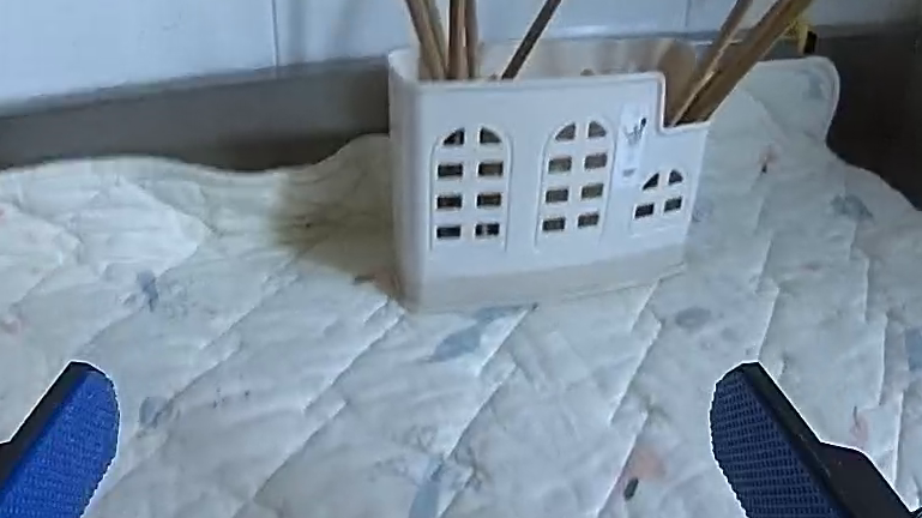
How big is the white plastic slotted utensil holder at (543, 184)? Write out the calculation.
Actual size ≈ 15.6 cm
Opposite edges: (543, 43), (557, 297)
Size in pixels = √((557 - 543)² + (297 - 43)²) = 254 px
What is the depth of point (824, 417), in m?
0.333
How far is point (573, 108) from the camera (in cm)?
39.5
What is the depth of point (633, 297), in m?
0.442
